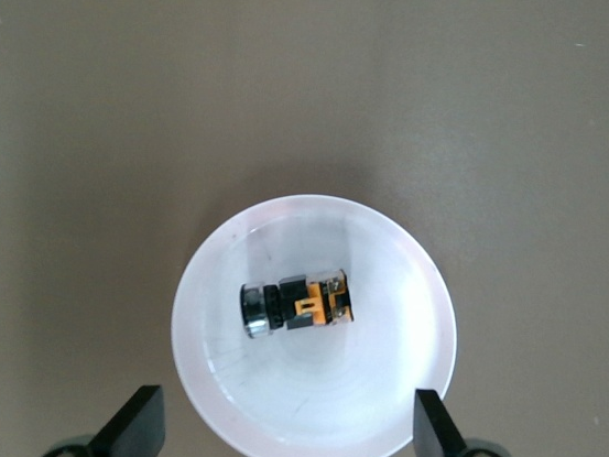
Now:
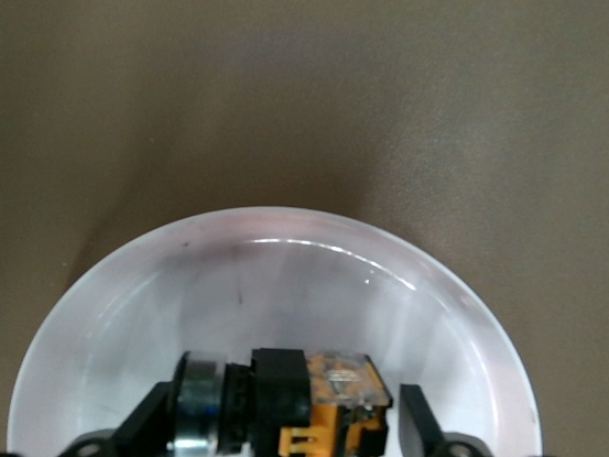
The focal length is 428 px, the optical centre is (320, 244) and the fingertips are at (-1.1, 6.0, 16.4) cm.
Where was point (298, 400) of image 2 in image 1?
[300, 287]
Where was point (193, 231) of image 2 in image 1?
[235, 226]
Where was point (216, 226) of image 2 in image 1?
[246, 220]
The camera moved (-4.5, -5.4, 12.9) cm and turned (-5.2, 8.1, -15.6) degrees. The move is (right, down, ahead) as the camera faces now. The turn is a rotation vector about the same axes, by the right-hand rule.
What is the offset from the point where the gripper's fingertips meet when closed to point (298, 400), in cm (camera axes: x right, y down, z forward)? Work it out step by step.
Same point in image 1: (300, 287)
Lens distortion: small
Corrected for the turn = (300, 287) rotated by (5.2, -8.1, 15.6) degrees = (234, 234)
Shift in y = 234 - 400 = -166 px
Pixels from centre = 234 - 244 = -10 px
Depth = (focal length * move down - pixels from centre * move ahead) / shift = (428 * (-5.4) - (-10) * 12.9) / (-166) = (-2311.2 - (-129)) / (-166) = -2182.2 / (-166) = 13.1 cm
Right of the camera = (x - centre x) * depth / focal length = (298 - 320) * 13.1 / 428 = -0.7 cm
Down from the camera = (y - centre y) * depth / focal length = (400 - 244) * 13.1 / 428 = 4.8 cm
Offset = (right, down, depth) - fingertips = (-0.7, 4.8, 13.1) - (-1.1, 6.0, 16.4) = (0.4, -1.2, -3.3) cm
Between the fingers? maybe
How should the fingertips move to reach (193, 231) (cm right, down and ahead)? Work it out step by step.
Same point in image 1: (235, 226)
Lens distortion: small
Corrected for the turn = (235, 226) rotated by (5.2, -8.1, 15.6) degrees = (183, 154)
Shift in y = 154 - 231 = -77 px
Pixels from centre = 154 - 244 = -90 px
Depth = (focal length * move down - pixels from centre * move ahead) / shift = (428 * (-5.4) - (-90) * 12.9) / (-77) = (-2311.2 - (-1161)) / (-77) = -1150.2 / (-77) = 14.9 cm
Right of the camera = (x - centre x) * depth / focal length = (193 - 320) * 14.9 / 428 = -4.4 cm
Down from the camera = (y - centre y) * depth / focal length = (231 - 244) * 14.9 / 428 = -0.5 cm
Offset = (right, down, depth) - fingertips = (-4.4, -0.5, 14.9) - (-1.1, 6.0, 16.4) = (-3.3, -6.5, -1.5) cm
Between the fingers? no
